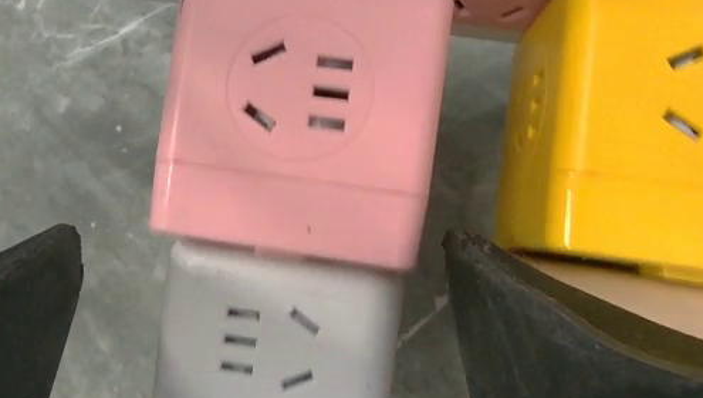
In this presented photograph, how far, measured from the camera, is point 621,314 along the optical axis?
98 mm

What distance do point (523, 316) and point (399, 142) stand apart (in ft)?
0.138

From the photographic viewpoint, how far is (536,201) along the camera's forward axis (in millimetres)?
136

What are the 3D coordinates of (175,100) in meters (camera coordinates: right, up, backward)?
(-0.038, 0.021, -0.129)

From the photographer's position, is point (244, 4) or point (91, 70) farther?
point (91, 70)

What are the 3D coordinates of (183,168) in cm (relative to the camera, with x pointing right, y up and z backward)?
(-3.6, 0.7, -12.9)

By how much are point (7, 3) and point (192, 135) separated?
0.234 meters

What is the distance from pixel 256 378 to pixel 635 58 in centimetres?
10.5

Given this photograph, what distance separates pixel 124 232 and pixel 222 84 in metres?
0.154

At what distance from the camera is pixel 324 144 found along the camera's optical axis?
12.8cm

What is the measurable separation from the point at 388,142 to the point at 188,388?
0.073 meters

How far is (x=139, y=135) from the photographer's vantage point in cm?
26.5

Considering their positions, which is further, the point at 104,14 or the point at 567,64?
the point at 104,14

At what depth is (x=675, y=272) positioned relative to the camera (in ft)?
0.429

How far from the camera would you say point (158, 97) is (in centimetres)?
26.6

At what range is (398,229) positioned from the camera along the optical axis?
0.128 m

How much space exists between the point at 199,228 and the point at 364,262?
3.6 cm

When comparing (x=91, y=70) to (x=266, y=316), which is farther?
(x=91, y=70)

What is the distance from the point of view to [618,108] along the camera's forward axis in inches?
4.96

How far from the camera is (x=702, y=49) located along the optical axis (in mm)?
126

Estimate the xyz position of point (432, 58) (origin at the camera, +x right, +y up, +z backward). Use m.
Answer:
(0.016, 0.029, -0.128)
